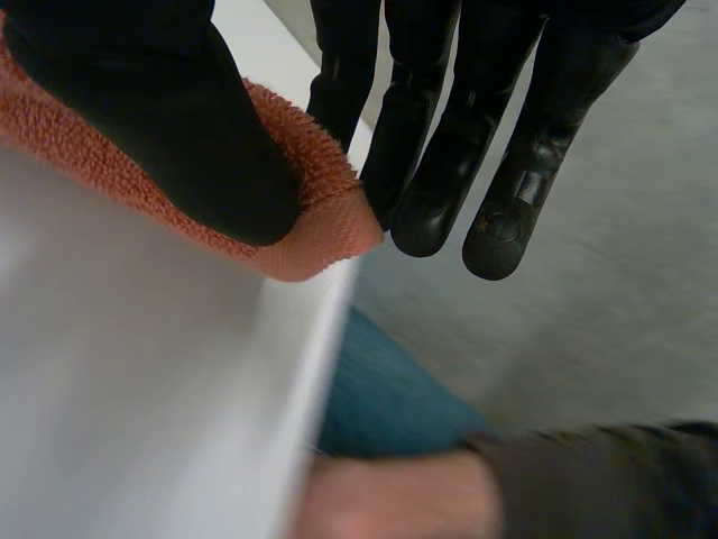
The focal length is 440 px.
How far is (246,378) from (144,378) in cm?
5.0

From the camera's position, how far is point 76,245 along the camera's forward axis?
0.573 ft

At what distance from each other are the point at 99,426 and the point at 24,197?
3.60 inches

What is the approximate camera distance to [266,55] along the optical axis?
0.441 meters

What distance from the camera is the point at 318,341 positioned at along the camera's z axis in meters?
0.267

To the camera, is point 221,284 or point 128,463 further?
point 221,284

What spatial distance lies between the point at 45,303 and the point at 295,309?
0.131 meters

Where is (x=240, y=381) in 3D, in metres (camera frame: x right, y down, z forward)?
(-0.054, 0.055, 0.210)

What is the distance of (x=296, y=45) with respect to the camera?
1.718 feet

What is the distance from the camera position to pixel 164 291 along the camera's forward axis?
197 millimetres

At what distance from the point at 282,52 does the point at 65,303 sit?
40.2 centimetres

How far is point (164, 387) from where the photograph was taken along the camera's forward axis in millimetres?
180

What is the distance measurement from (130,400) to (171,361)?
0.022 m

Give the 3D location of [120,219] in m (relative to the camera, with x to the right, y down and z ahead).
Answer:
(-0.105, -0.021, 0.197)

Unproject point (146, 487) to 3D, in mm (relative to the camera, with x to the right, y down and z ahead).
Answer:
(-78, 83, 164)

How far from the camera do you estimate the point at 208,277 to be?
0.221 metres

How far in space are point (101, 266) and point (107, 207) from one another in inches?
1.15

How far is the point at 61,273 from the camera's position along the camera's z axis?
164mm

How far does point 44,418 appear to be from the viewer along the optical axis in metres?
0.145

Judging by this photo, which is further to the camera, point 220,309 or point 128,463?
point 220,309
